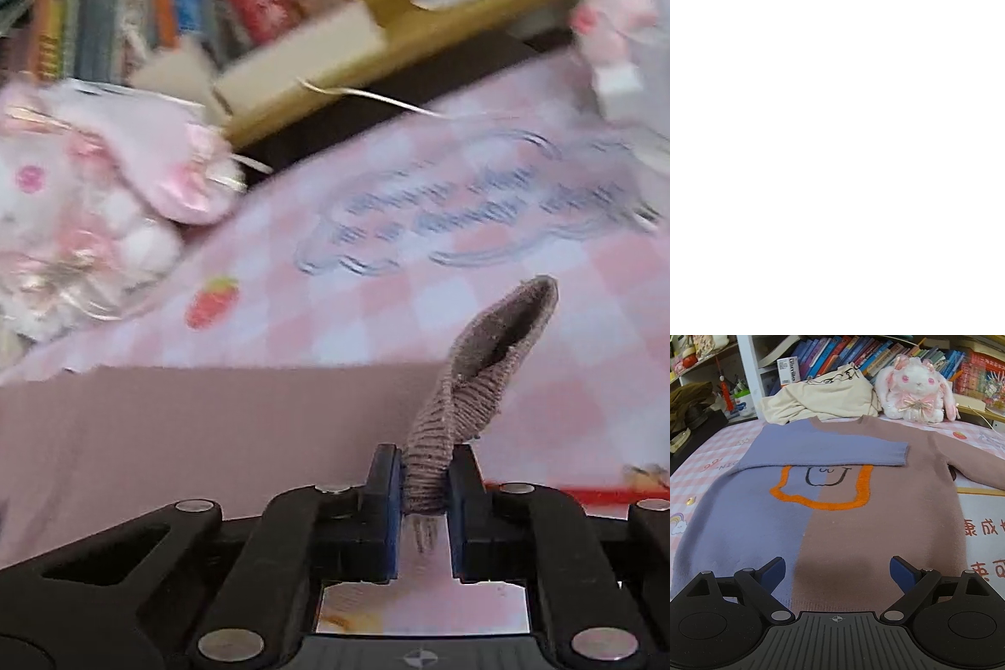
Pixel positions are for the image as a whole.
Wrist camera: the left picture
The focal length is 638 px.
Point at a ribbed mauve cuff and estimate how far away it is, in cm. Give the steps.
Position in the image: (481, 372)
Edges: (441, 374), (500, 407)
Size in pixels = √((500 − 441)² + (407 − 374)²) = 68 px
Physical size ≈ 1.7 cm
Depth = focal length × physical size / size in pixels = 638 × 1.7 / 68 = 15.9 cm
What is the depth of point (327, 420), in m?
0.260
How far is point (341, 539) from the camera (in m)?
0.088
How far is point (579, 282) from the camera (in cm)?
25.9
